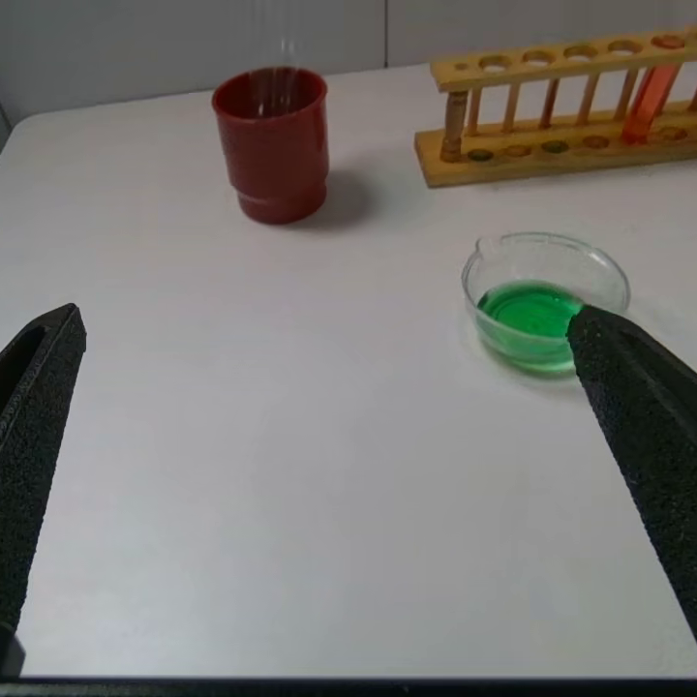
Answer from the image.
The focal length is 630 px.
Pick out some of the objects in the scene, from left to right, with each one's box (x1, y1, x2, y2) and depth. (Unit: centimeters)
red plastic cup: [212, 67, 329, 225], 41.1 cm
glass dish: [462, 232, 630, 374], 39.7 cm
red test tube: [621, 35, 684, 144], 45.7 cm

